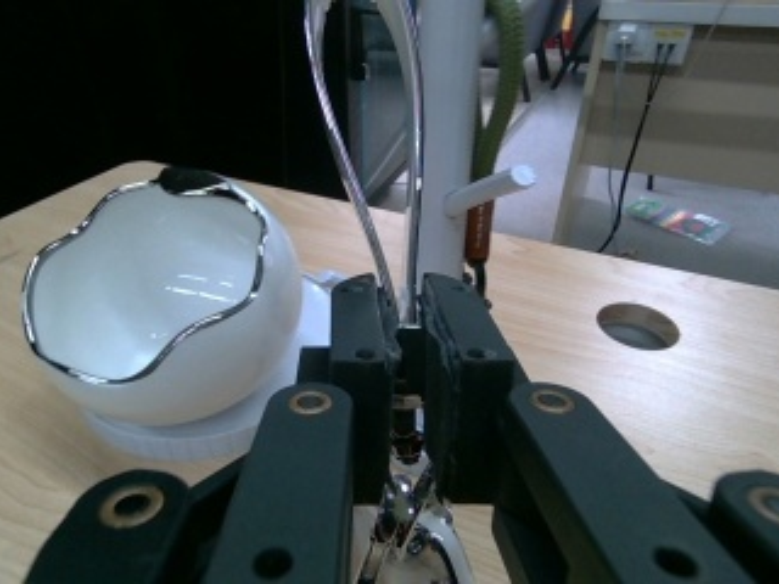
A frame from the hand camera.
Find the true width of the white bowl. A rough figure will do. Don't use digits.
Twelve centimetres
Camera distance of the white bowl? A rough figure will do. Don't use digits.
Thirty-one centimetres
